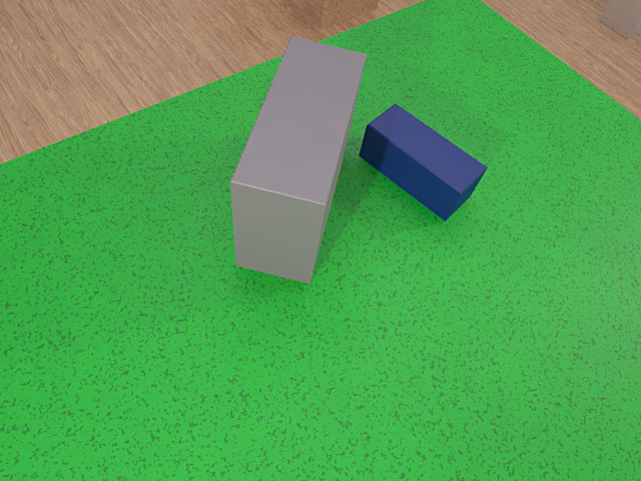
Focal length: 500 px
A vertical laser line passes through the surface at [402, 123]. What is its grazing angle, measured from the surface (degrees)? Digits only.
90
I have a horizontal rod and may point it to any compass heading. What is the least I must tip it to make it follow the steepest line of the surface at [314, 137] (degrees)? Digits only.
0
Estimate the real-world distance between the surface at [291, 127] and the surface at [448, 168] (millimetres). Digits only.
156
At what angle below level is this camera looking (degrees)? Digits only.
57
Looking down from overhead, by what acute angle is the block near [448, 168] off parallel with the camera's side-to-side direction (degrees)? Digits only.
43
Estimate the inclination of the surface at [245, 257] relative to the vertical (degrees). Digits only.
0
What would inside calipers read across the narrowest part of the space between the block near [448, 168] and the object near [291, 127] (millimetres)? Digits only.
14
